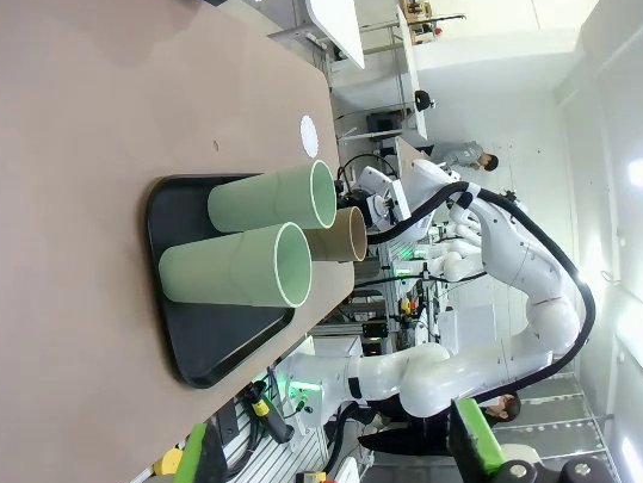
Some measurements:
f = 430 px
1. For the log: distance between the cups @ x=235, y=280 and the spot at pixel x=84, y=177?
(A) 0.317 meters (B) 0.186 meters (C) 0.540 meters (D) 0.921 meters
B
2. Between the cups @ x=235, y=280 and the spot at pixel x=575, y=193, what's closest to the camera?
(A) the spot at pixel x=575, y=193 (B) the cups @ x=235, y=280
B
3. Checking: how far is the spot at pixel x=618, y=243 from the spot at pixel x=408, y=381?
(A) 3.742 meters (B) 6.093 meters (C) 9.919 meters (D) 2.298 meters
A
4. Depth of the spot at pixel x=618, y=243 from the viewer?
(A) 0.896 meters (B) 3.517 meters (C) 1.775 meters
B
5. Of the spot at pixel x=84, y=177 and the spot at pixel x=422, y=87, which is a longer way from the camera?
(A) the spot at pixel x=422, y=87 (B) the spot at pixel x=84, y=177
A
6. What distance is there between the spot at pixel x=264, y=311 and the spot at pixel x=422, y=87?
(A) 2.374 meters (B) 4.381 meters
B
